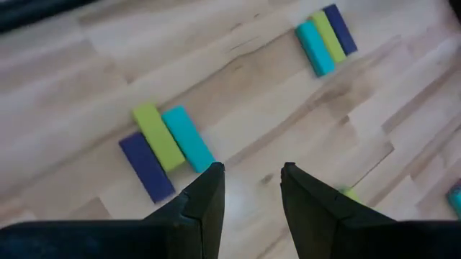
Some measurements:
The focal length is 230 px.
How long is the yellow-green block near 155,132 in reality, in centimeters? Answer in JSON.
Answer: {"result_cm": 7.5}
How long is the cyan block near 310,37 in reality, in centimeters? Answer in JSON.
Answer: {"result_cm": 7.4}
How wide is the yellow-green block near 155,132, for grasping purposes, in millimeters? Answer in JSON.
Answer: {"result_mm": 24}
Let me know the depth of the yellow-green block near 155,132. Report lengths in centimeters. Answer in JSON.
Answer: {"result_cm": 24.6}
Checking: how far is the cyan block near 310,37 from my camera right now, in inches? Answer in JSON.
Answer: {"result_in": 12.4}
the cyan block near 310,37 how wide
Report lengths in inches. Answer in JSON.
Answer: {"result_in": 1.0}
